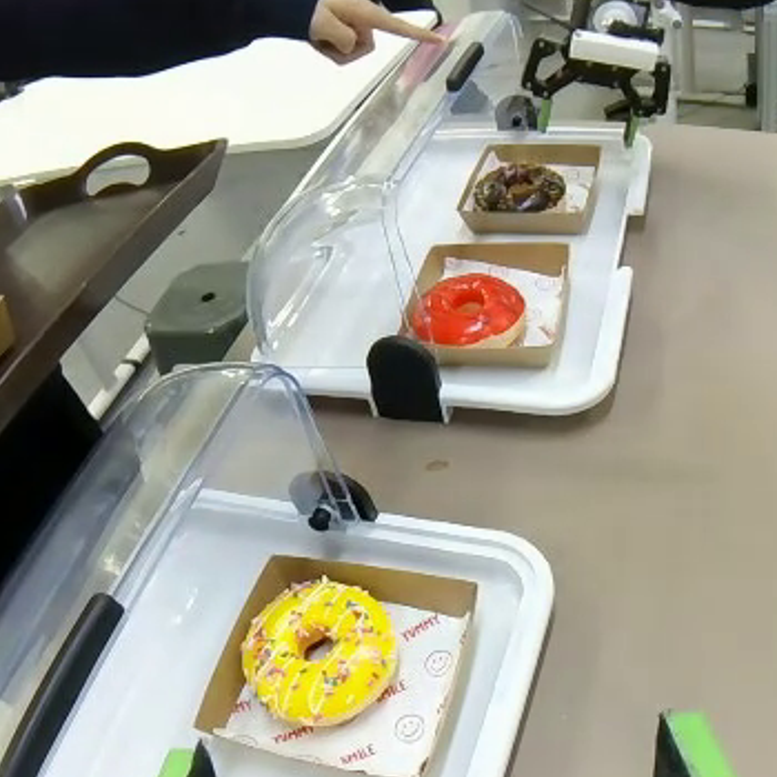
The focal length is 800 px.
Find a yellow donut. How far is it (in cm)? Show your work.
Pixel: (331, 689)
Endpoints: (267, 707), (374, 600)
Apparent span = √((374 − 267)² + (707 − 600)²) = 151 px
Real span ≈ 9.0 cm
Depth = focal length × real span ÷ apparent span = 800 × 9.0 ÷ 151 = 47.7 cm
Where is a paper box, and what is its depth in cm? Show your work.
Pixel: (389, 740)
Endpoints: (230, 635), (455, 687)
Apparent span = √((455 − 230)² + (687 − 635)²) = 231 px
Real span ≈ 14.3 cm
Depth = focal length × real span ÷ apparent span = 800 × 14.3 ÷ 231 = 49.5 cm
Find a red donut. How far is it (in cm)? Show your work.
Pixel: (473, 307)
Endpoints: (420, 309), (525, 309)
Apparent span = 525 − 420 = 105 px
Real span ≈ 8.6 cm
Depth = focal length × real span ÷ apparent span = 800 × 8.6 ÷ 105 = 65.5 cm
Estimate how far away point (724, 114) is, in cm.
250.4
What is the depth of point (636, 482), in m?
0.549
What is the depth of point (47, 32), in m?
0.562
